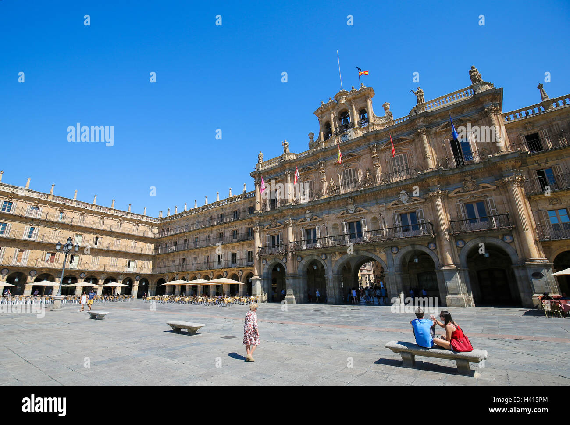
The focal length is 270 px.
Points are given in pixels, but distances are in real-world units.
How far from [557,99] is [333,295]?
22691mm

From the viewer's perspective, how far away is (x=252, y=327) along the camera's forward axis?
245 inches

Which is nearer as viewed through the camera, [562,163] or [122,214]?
[562,163]

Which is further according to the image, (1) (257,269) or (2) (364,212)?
(1) (257,269)

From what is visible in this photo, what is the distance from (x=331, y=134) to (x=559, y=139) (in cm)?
1806

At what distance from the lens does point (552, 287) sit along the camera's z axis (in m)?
15.7

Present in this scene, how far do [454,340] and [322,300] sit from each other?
23.9m

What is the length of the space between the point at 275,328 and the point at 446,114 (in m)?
21.2

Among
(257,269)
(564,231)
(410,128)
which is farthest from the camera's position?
(257,269)

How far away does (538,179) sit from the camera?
62.5 feet

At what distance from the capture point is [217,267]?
3581 cm

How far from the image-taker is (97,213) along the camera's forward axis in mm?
40031

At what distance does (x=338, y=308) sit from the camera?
2016 centimetres

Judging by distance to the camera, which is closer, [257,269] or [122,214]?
[257,269]

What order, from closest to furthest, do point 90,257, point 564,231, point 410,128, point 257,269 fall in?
point 564,231 → point 410,128 → point 257,269 → point 90,257

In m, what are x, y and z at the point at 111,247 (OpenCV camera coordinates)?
(-26.18, 5.29, 40.44)

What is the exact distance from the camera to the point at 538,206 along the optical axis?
1862 cm

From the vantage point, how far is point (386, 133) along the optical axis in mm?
24250

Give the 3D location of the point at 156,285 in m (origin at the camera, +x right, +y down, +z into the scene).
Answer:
(-21.21, 12.00, 44.16)

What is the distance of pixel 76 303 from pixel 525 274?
131ft

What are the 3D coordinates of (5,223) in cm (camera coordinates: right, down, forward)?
(-3354, 137, 3209)

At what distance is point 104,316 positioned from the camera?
14.4 metres

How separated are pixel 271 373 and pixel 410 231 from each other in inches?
752
